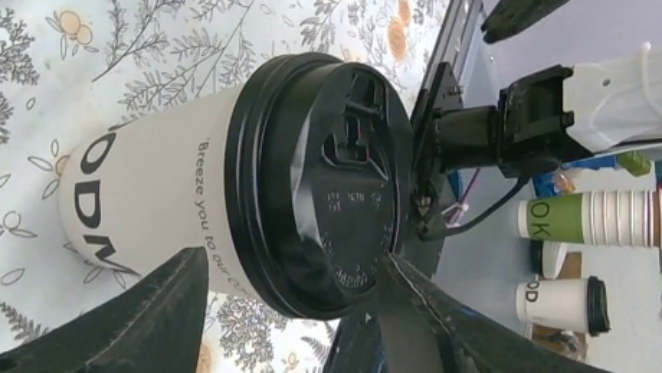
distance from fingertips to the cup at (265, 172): 26 mm.
